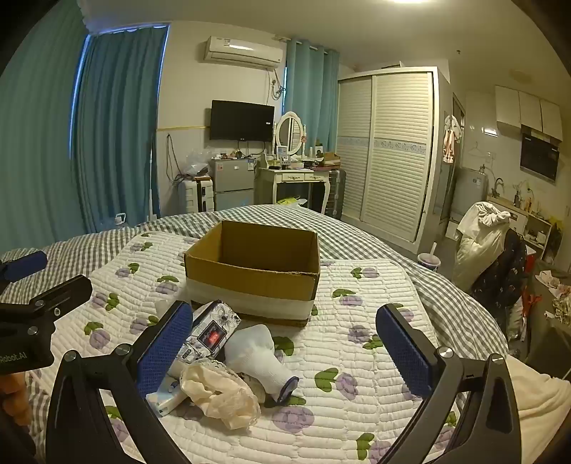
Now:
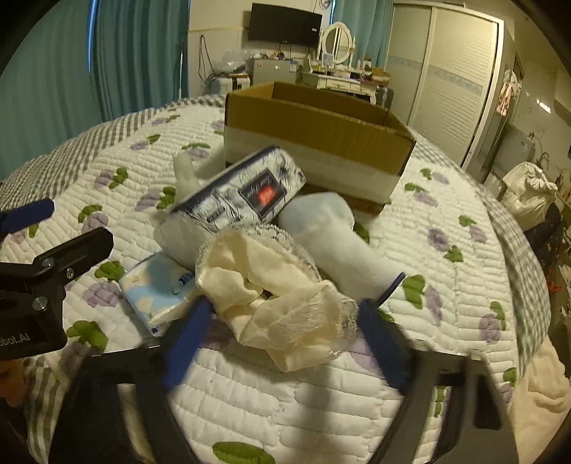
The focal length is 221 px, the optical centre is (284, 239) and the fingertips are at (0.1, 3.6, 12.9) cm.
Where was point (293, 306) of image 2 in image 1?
[227, 398]
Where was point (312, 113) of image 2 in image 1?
[242, 270]
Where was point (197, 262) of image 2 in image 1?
[180, 378]
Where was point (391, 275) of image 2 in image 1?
[286, 380]
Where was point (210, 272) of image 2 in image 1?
[187, 383]
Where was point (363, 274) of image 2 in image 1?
[270, 381]
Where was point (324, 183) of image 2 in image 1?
[259, 313]
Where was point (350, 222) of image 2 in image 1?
[268, 346]
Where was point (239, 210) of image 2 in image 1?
[199, 349]
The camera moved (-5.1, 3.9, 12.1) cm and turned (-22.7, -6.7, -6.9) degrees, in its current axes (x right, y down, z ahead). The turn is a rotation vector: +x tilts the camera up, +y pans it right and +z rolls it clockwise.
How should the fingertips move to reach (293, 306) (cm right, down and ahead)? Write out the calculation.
Match in image 1: (227, 398)
Lens distortion: too large to triangulate
Depth by eye ≈ 10.2 cm
Right of the camera = (x - centre x) · depth / focal length = (293 - 284) · 10.2 / 221 = 0.4 cm
Down from the camera = (y - centre y) · depth / focal length = (306 - 239) · 10.2 / 221 = 3.1 cm
Offset = (right, down, depth) - fingertips = (0.4, 3.1, 10.2) - (0.1, 3.6, 12.9) = (0.3, -0.5, -2.7) cm
Is that point where the fingertips would close? maybe
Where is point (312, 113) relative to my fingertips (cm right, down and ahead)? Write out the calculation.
Match in image 1: (242, 270)
Lens distortion: too large to triangulate
Depth by eye ≈ 19.2 cm
Right of the camera ≈ 2.7 cm
Down from the camera ≈ -12.5 cm
Offset = (right, down, depth) - fingertips = (2.7, -12.5, 19.2) - (0.1, 3.6, 12.9) = (2.6, -16.1, 6.3) cm
Is that point where the fingertips would close? no
